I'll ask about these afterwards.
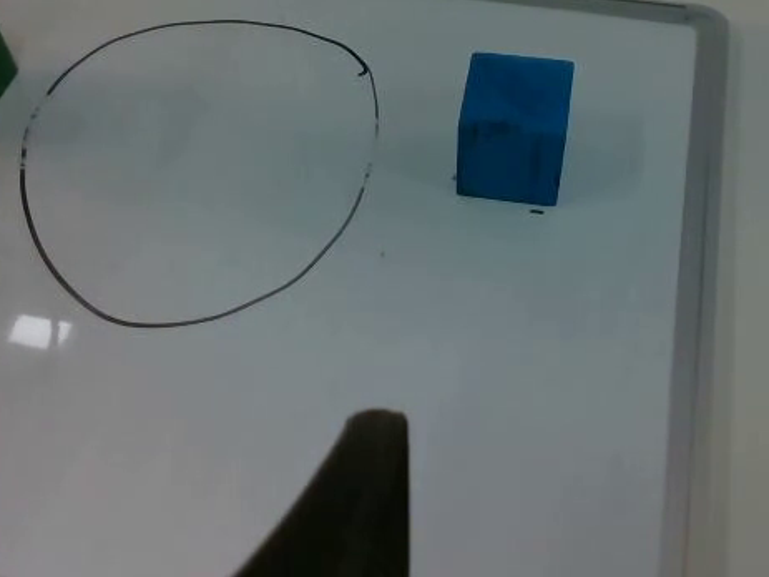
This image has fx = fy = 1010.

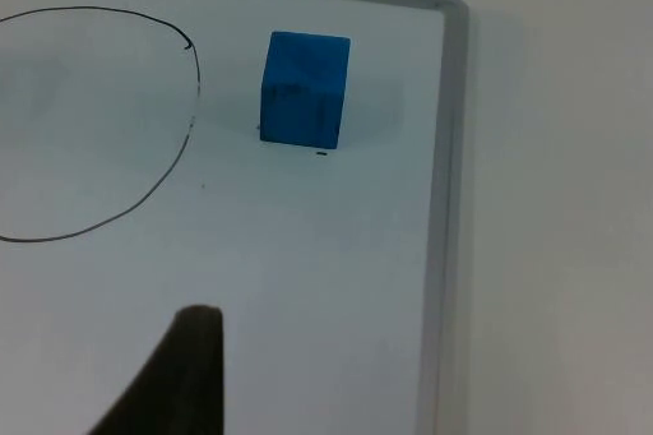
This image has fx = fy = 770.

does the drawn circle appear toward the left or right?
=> left
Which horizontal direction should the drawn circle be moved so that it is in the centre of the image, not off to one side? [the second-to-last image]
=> right
